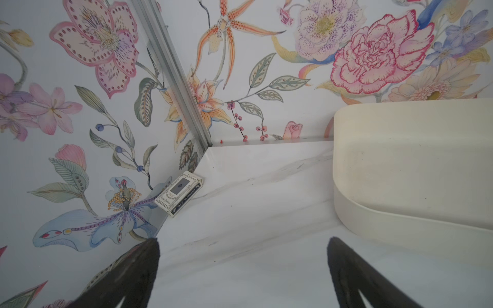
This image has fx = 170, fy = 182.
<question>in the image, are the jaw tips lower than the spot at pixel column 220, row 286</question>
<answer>Nope.</answer>
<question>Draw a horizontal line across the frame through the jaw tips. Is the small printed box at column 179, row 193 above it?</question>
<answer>Yep.</answer>
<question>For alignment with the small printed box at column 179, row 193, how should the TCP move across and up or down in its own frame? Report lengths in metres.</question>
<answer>0.14 m left, 0.16 m down.</answer>
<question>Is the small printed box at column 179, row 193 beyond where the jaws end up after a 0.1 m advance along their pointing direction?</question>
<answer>Yep.</answer>
